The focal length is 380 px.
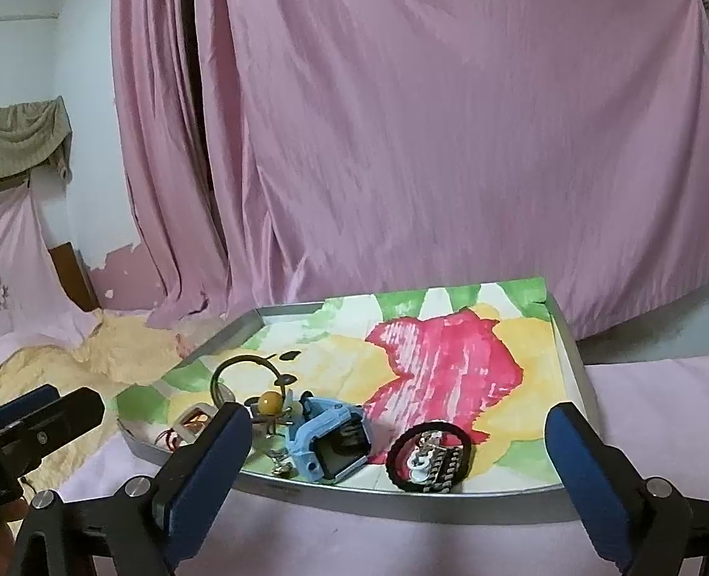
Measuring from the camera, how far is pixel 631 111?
27.57 inches

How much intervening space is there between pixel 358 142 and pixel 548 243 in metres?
0.569

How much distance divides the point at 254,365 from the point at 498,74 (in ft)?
2.915

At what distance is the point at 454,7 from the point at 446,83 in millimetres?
236

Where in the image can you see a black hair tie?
(430, 456)

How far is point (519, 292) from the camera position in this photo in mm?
349

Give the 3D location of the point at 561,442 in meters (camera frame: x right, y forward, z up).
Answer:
(0.057, 0.088, -0.043)

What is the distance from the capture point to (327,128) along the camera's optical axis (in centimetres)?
98.3

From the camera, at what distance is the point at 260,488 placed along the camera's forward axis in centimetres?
20.1

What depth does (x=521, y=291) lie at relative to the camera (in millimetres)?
348

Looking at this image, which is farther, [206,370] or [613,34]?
[613,34]

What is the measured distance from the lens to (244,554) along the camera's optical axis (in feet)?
0.557

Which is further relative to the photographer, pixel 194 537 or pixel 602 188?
pixel 602 188

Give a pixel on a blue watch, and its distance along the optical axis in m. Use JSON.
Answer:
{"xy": [330, 441], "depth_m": 0.210}

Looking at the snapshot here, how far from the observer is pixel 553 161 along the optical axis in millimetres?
827

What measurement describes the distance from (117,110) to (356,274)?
4.883ft

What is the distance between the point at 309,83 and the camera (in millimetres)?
959

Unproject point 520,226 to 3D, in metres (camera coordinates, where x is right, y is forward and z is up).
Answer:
(0.421, 0.901, 0.161)

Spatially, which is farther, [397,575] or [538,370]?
[538,370]
